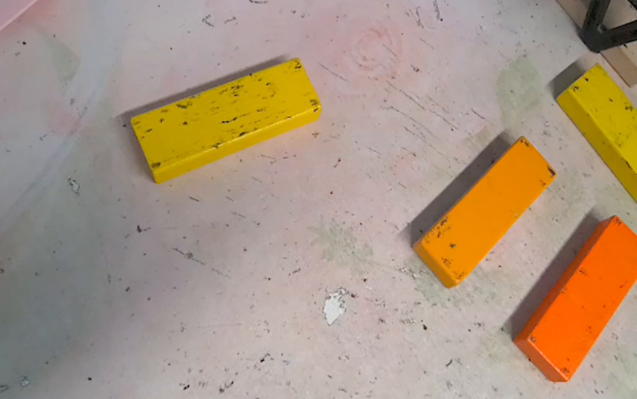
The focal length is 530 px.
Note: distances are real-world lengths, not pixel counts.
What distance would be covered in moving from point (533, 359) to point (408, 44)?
6.85 inches

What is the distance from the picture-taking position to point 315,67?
0.292 meters

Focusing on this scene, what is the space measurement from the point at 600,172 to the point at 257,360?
0.716 ft

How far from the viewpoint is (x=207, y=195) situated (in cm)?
26.6

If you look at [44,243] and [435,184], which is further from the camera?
[435,184]

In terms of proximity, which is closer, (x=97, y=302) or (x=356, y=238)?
(x=97, y=302)

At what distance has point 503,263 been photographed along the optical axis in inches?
11.06

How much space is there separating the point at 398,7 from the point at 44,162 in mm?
202

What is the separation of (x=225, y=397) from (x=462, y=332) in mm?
119

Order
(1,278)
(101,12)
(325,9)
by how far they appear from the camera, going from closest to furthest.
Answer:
(1,278) → (101,12) → (325,9)

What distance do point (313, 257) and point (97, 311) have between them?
0.329 feet

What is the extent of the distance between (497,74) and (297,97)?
124mm

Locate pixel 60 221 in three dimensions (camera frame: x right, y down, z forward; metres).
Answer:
(-0.118, 0.010, 0.253)

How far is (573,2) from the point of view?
1.038ft

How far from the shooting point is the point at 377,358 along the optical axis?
0.258 metres

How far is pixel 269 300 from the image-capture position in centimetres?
25.8

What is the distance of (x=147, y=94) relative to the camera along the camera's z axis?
0.274 metres

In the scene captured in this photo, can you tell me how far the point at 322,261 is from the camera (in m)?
0.266

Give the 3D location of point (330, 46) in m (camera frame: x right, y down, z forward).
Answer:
(0.007, -0.079, 0.297)

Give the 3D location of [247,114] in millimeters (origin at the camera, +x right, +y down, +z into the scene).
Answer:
(-34, -38, 265)

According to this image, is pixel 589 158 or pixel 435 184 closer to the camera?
pixel 435 184

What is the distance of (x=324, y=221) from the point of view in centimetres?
27.1

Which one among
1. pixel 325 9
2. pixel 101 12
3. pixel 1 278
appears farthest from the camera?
pixel 325 9
